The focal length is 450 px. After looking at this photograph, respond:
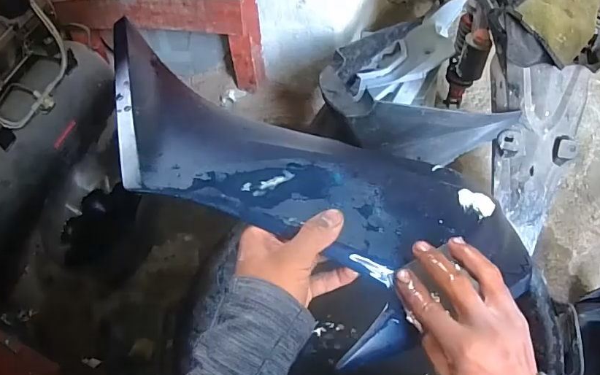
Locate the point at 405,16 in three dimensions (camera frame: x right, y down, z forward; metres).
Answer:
(0.305, -0.531, 1.278)

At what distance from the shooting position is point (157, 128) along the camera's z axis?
1.231 feet

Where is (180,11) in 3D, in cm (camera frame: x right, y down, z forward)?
(-25.2, -36.9, 86.3)

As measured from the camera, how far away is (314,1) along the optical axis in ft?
2.783

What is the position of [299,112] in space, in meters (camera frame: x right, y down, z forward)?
(-0.003, -0.173, 1.024)

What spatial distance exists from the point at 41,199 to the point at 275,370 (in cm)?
68.4

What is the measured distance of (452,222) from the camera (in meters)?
0.395

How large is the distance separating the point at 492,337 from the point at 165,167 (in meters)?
0.278

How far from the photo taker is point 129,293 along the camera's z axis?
784 millimetres

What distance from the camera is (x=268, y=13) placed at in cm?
91.6

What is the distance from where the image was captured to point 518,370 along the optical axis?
27.9 cm

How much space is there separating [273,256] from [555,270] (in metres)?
0.696

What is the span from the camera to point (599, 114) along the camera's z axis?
1000mm

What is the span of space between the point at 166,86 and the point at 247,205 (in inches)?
6.97

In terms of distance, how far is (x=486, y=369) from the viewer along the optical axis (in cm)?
27.6

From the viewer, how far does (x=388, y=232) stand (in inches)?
14.39
